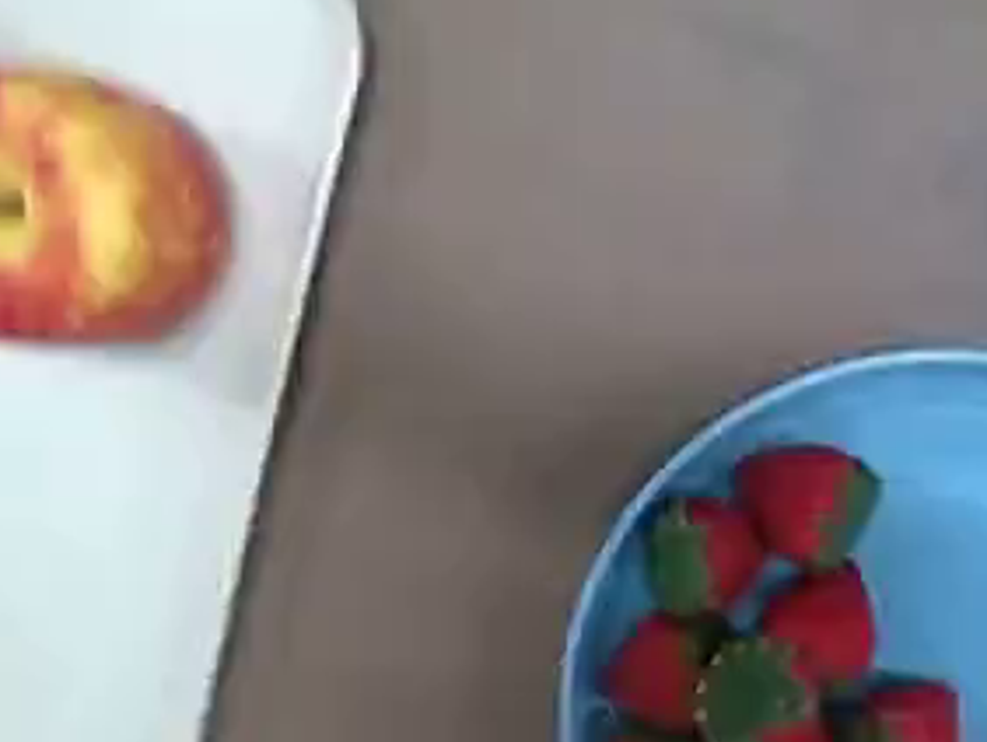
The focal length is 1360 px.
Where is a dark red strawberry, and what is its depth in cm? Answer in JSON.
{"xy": [810, 495], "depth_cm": 34.2}
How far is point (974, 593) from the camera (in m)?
0.370
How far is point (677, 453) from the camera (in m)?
0.371
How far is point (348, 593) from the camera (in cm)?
38.3
